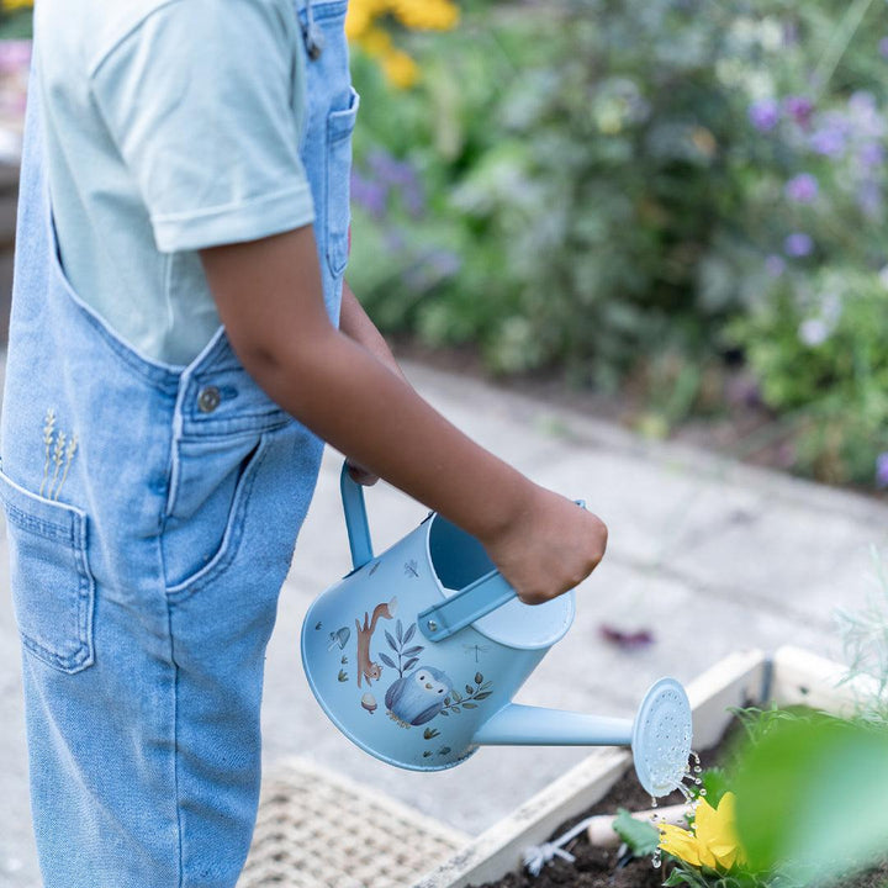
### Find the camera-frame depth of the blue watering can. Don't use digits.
one hundred eight centimetres

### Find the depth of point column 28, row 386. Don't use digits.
one hundred six centimetres

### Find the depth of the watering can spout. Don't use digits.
one hundred twelve centimetres

